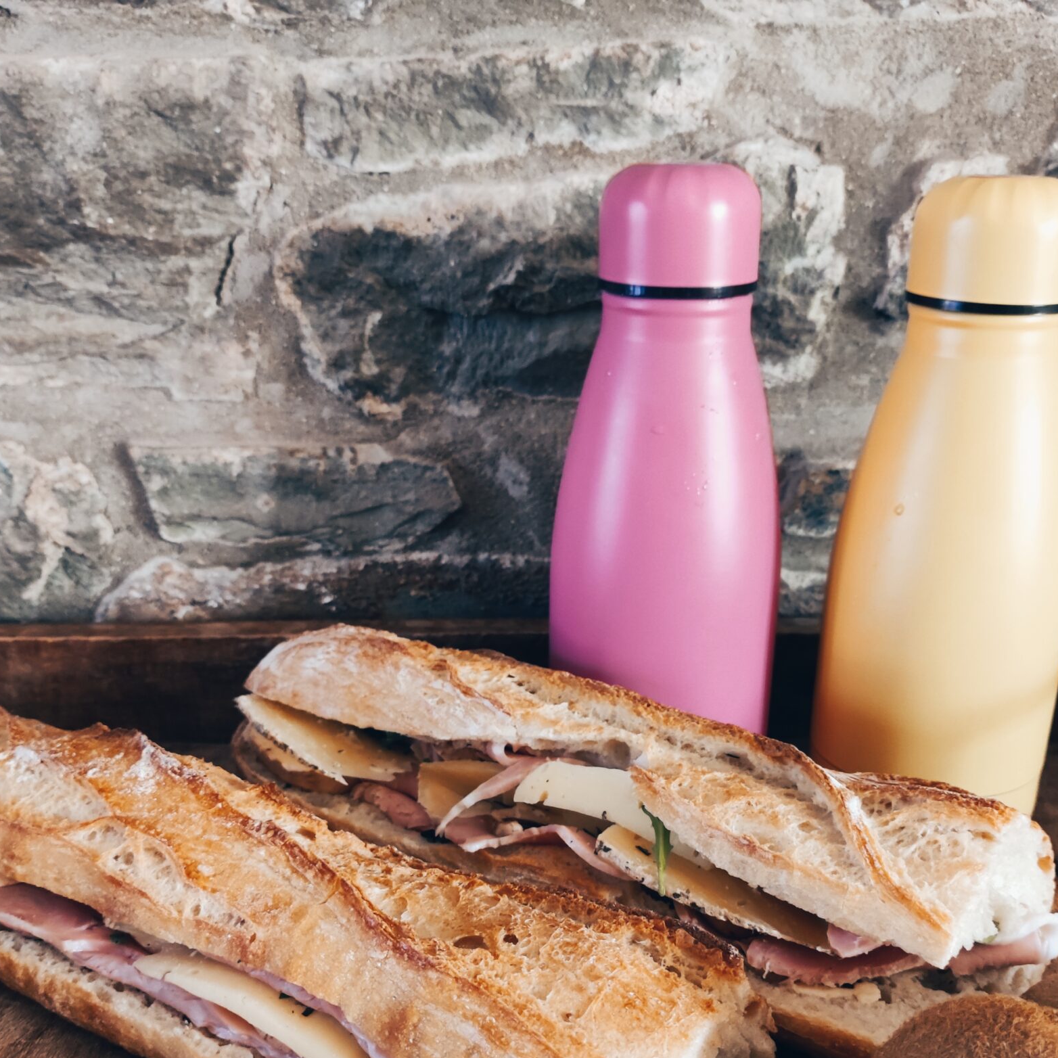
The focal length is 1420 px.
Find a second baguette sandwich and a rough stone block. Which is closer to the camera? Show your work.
Second baguette sandwich: pixel (664, 820), depth: about 37.9 cm
Rough stone block: pixel (525, 286), depth: about 45.9 cm
Comparison: 37.9 < 45.9
Closer: second baguette sandwich
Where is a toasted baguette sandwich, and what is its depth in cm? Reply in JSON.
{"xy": [333, 974], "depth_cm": 34.7}
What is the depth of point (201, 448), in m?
0.485
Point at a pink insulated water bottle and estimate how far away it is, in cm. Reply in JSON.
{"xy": [674, 454], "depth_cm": 39.9}
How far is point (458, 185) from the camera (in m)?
0.449
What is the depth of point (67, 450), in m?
0.487
